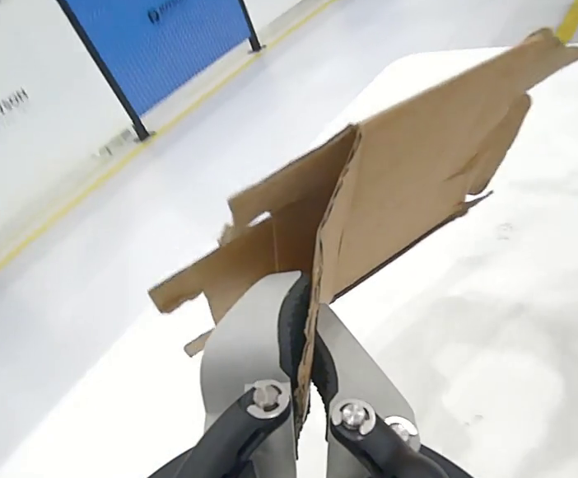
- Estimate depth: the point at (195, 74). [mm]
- It's roughly 3391 millimetres from the lens.
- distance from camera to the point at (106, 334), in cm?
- 154.5 centimetres, roughly.
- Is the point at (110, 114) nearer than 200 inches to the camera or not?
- yes
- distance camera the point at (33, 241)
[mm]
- The depth is 2450 millimetres.
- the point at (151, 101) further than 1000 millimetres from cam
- yes
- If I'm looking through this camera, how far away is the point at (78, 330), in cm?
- I'd say 162.1 centimetres.
